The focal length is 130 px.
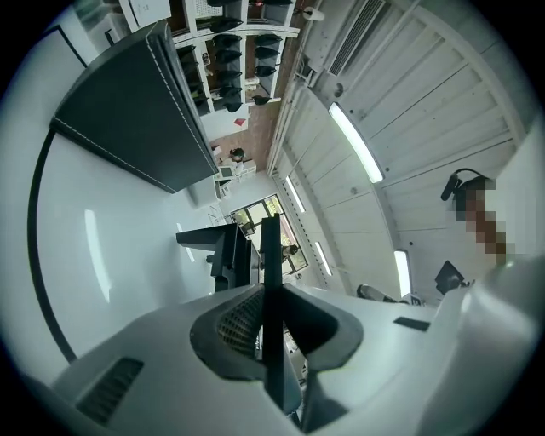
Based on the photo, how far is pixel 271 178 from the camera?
5066 mm

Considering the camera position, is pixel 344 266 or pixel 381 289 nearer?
pixel 381 289

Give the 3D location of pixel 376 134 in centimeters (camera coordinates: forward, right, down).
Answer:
(134.9, 152.9, -124.0)

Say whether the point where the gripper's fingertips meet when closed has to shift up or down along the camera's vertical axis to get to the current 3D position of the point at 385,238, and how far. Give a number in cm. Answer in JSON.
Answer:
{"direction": "down", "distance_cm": 29.9}

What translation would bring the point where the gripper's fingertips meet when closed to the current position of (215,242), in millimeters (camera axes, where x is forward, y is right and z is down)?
(37, -77, -25)

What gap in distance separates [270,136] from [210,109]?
2.563 m

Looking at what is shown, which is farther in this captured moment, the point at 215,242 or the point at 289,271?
the point at 289,271

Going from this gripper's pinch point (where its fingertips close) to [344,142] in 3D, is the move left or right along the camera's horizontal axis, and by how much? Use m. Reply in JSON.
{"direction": "right", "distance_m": 1.326}

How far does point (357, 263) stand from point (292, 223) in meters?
2.600

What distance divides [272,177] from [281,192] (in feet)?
2.378

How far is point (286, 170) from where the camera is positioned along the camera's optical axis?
4.432m

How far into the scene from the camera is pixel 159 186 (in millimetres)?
152

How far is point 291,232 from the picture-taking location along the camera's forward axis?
15.720 ft

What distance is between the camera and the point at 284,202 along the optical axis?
4.892 metres

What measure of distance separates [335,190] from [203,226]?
3031 millimetres

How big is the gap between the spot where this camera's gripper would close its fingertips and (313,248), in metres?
4.841

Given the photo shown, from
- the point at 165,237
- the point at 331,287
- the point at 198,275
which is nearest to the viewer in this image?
the point at 165,237

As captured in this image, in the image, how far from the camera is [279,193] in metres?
4.966

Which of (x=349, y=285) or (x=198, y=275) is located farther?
(x=349, y=285)

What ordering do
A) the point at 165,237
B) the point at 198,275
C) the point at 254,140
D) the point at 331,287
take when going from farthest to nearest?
the point at 331,287
the point at 254,140
the point at 198,275
the point at 165,237

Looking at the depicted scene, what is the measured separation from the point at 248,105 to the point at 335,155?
1876mm

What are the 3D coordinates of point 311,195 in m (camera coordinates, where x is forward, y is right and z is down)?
(3.644, 1.160, -0.694)

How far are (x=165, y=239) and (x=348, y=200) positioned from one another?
298.8 centimetres

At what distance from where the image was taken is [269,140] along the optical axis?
3.682m

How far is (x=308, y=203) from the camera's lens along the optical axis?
13.132ft

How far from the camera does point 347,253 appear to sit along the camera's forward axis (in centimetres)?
313.4

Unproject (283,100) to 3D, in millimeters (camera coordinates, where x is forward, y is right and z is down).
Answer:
(2225, 269, -2607)
